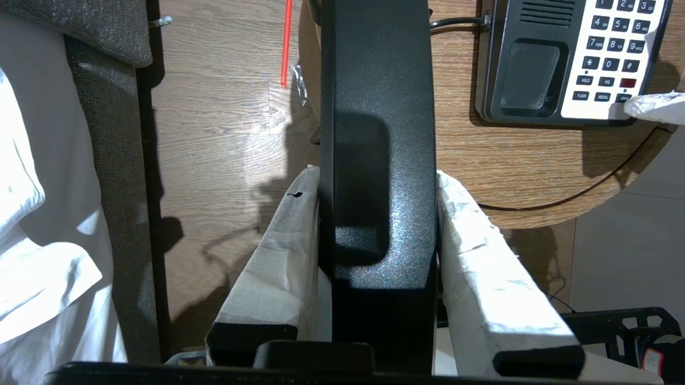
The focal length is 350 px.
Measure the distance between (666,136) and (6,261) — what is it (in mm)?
641

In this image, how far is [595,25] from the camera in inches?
10.67

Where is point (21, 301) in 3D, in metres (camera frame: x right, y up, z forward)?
(-0.282, -0.091, 0.301)

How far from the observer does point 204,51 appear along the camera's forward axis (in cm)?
81.8

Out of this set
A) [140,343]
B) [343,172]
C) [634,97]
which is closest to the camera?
[343,172]

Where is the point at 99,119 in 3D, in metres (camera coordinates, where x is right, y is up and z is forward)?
(-0.372, 0.122, 0.525)

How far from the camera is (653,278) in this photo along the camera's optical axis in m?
0.81

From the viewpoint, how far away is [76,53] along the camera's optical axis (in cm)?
48.1

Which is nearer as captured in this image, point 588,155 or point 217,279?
point 588,155

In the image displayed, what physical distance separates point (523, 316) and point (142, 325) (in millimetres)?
768

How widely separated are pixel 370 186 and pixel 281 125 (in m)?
0.81

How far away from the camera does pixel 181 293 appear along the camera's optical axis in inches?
33.56

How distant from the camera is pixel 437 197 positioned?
100mm

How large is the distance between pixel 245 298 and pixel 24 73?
474 millimetres

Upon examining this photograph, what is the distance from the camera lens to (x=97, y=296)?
48.5cm

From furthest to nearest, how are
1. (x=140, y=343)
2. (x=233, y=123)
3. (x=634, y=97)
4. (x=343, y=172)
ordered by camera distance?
1. (x=233, y=123)
2. (x=140, y=343)
3. (x=634, y=97)
4. (x=343, y=172)

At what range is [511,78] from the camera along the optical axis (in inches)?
11.13

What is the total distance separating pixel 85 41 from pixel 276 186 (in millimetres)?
482

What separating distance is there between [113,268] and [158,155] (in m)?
0.35

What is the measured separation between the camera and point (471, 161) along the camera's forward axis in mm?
313

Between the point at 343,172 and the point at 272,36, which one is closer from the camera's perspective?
the point at 343,172

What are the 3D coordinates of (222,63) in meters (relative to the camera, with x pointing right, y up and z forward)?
(-0.287, 0.327, 0.828)

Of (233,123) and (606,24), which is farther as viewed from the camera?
(233,123)
